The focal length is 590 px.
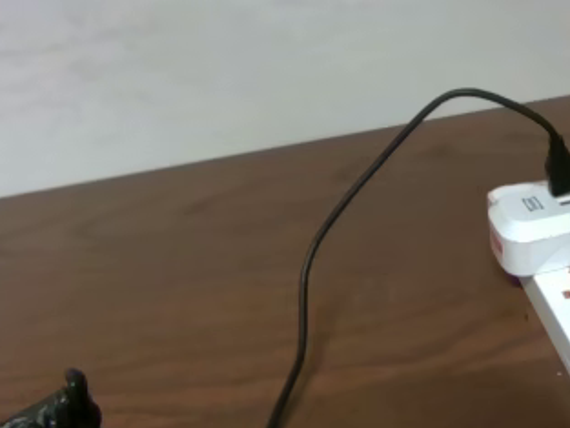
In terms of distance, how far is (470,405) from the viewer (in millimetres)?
287

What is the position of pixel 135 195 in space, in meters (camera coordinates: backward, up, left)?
(-0.609, 0.018, 0.142)

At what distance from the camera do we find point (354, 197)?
0.50 metres

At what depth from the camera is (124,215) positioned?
0.57 m

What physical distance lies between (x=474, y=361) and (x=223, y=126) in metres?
0.39

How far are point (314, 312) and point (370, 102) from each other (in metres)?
0.29

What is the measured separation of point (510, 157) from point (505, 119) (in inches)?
3.34

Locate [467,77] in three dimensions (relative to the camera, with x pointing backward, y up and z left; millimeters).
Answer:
(-582, 139, -186)

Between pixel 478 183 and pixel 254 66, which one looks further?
pixel 254 66

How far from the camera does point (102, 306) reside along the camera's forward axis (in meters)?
0.45

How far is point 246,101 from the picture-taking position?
1.996 ft

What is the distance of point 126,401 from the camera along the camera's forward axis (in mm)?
360

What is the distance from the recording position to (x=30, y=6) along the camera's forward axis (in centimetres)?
57.5

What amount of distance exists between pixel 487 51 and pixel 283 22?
0.664ft

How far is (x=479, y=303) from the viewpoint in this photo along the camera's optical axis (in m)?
0.35

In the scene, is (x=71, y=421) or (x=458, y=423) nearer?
(x=71, y=421)

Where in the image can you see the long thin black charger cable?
(305, 312)

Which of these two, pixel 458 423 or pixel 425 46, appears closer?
pixel 458 423
